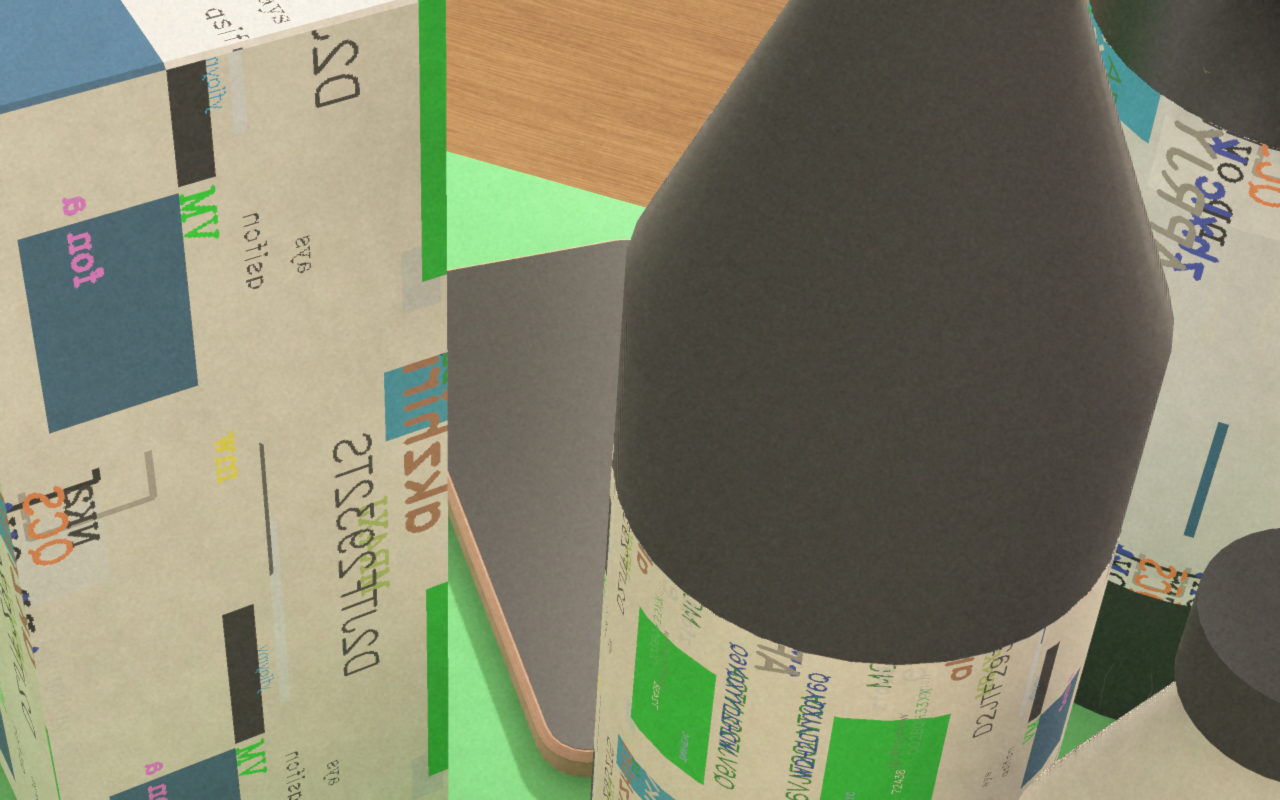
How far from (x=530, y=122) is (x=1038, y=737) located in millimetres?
1615

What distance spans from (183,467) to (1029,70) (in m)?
0.163

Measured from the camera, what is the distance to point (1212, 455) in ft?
1.512

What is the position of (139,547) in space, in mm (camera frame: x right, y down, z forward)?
(-82, 24, 394)

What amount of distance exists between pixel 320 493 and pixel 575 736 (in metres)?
0.112

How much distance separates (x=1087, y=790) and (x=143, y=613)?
0.170 m

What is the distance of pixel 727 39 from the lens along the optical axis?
6.698 ft

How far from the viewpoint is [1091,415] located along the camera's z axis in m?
0.311

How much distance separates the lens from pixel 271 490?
402 mm

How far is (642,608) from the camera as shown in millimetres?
351

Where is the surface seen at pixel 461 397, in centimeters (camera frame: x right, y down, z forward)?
(-4.2, -0.1, 56.8)

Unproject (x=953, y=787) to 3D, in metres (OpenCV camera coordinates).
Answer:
(0.046, 0.057, 0.354)

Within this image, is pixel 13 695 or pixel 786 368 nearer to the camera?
pixel 786 368

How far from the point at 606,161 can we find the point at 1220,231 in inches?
59.08

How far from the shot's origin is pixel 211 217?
0.357 meters

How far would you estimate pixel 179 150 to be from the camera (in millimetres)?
346

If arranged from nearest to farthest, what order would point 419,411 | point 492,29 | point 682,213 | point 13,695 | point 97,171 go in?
point 682,213, point 97,171, point 419,411, point 13,695, point 492,29

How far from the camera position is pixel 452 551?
0.543 metres

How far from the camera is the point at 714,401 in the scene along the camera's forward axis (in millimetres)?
312

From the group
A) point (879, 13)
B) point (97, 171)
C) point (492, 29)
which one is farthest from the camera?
point (492, 29)

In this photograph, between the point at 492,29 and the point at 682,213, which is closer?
the point at 682,213

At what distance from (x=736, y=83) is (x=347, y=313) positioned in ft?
0.311
